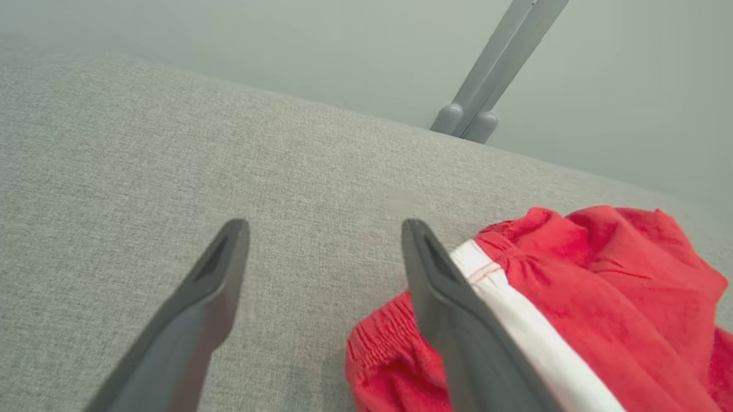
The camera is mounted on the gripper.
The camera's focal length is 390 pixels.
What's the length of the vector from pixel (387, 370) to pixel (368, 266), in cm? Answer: 8.4
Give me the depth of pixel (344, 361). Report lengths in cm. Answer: 18.5
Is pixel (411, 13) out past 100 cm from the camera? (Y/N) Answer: N
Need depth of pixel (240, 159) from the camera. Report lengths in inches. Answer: 9.9
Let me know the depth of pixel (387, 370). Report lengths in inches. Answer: 5.8
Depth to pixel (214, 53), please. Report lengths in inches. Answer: 23.1
